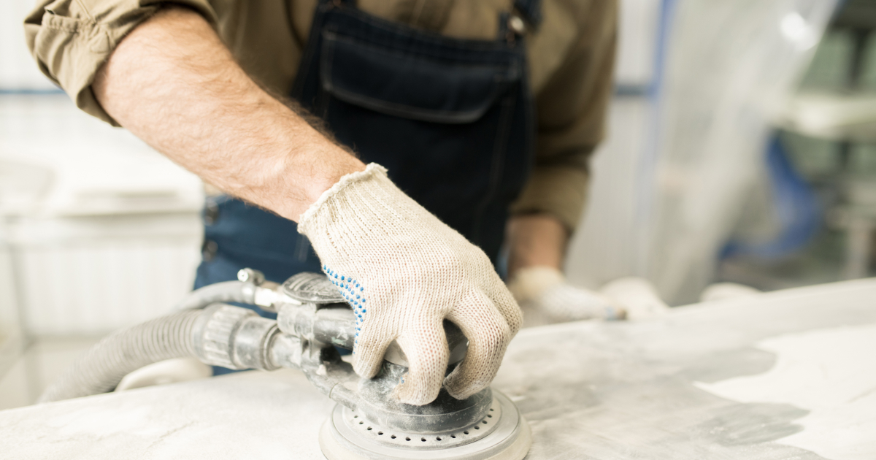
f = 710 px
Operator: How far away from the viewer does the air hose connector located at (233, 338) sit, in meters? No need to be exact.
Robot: Roughly 0.57m from the viewpoint.
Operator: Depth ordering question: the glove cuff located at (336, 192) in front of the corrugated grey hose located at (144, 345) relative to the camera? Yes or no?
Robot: yes
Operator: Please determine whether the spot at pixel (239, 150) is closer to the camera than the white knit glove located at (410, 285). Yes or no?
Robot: no
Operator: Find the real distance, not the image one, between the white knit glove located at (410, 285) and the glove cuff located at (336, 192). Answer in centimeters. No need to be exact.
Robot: About 9cm, straight-line.
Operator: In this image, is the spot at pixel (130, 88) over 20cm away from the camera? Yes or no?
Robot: yes
